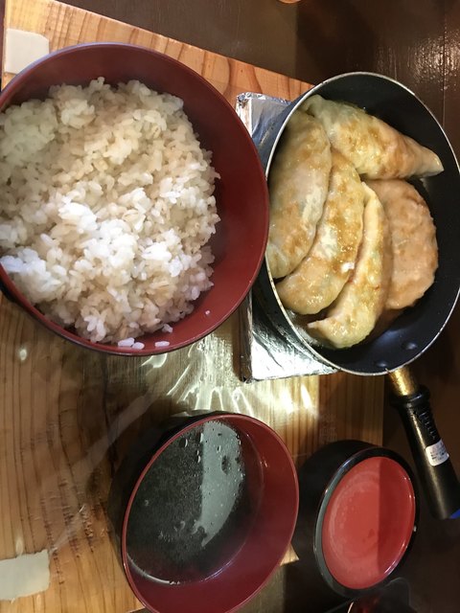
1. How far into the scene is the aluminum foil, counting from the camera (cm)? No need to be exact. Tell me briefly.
Roughly 48 cm from the viewpoint.
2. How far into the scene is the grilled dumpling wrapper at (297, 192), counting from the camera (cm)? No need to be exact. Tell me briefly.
Roughly 47 cm from the viewpoint.
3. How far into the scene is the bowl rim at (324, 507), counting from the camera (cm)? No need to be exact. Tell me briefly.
Roughly 50 cm from the viewpoint.
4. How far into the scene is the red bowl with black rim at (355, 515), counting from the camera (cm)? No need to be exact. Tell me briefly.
Roughly 52 cm from the viewpoint.
